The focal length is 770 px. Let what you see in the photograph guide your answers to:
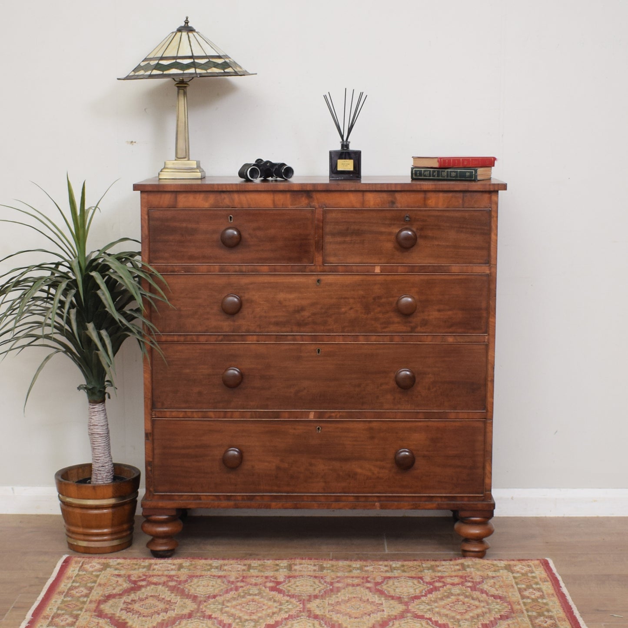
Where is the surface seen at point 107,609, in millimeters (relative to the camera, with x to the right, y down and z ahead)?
(-558, 800, 2090)

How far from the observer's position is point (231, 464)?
2312 mm

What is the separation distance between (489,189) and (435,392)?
2.01 ft

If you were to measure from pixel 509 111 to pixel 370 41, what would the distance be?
20.6 inches

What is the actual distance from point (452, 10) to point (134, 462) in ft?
6.27

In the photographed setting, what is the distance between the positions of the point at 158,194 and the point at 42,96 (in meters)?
0.74

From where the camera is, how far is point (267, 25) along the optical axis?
8.46ft

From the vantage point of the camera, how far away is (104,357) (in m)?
2.22

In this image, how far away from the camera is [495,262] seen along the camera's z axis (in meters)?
2.25

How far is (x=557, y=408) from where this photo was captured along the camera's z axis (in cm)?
274

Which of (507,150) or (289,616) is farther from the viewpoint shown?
(507,150)

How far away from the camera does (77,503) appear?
2410mm

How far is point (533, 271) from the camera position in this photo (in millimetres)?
2678

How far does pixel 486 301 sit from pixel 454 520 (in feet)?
2.88

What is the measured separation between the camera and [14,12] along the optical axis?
8.50 feet

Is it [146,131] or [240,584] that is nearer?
[240,584]

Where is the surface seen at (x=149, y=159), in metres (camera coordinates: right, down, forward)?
(-0.57, -0.53, 2.65)

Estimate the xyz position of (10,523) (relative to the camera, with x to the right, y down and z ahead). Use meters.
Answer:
(-1.05, 0.73, 2.68)

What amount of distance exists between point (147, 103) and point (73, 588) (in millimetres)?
1568

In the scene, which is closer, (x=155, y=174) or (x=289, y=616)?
(x=289, y=616)

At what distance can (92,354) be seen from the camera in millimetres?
2383
